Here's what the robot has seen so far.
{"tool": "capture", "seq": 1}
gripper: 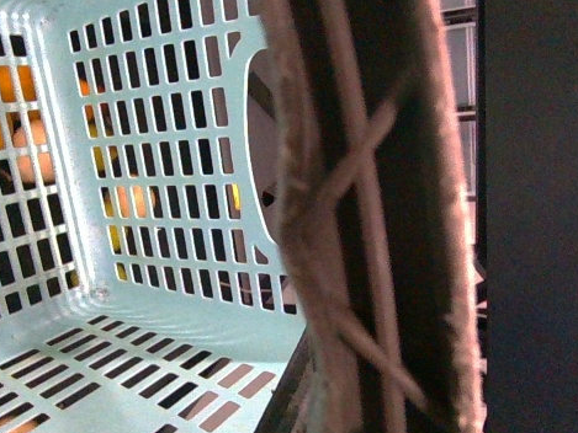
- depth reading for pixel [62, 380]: 0.288 m
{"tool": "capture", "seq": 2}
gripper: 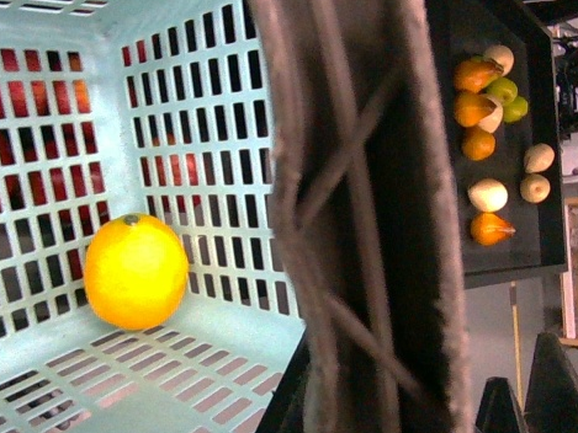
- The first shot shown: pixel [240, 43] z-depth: 0.265 m
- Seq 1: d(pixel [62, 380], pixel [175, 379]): 0.068 m
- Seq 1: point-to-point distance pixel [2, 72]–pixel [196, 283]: 0.179 m
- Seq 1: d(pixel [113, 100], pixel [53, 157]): 0.061 m
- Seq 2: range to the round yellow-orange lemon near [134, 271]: 0.298 m
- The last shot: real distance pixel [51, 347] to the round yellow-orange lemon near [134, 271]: 0.073 m
